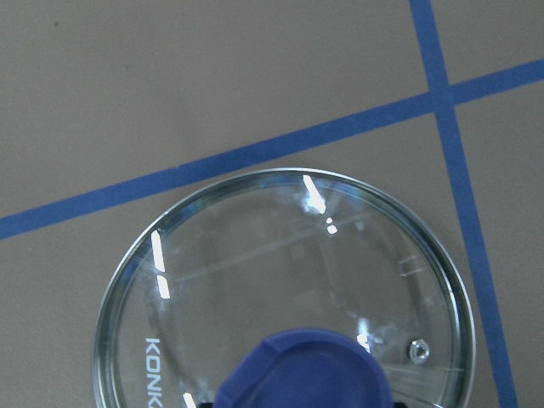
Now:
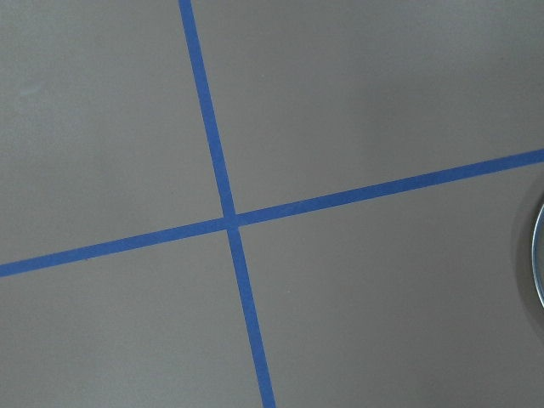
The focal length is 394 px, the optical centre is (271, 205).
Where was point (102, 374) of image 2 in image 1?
out of view
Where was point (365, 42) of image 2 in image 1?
out of view
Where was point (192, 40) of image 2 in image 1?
out of view
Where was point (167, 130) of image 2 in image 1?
out of view
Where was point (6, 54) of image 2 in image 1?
out of view
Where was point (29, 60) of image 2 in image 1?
out of view
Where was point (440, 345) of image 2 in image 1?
out of view
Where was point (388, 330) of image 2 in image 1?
out of view
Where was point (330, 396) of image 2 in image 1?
out of view
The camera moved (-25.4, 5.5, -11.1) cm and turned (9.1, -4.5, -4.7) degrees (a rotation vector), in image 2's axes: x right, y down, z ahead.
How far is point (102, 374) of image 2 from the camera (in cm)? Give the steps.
Match in image 1: out of view, so can't triangulate
Estimated depth ≈ 32.5 cm
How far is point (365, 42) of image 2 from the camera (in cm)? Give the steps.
Match in image 1: out of view, so can't triangulate
Estimated depth ≈ 31.8 cm
